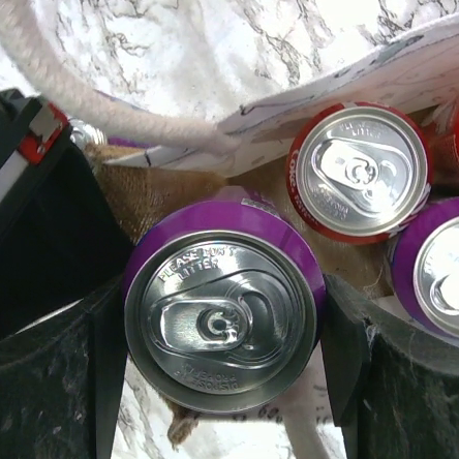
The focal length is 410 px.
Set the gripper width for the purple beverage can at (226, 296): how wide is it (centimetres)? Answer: 6.2 cm
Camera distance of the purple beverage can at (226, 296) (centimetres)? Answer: 11.5 cm
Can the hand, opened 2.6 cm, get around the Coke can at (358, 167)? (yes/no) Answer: no
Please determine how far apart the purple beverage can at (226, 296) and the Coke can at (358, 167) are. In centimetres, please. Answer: 9.0 cm
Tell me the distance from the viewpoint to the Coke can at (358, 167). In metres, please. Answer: 0.172 m
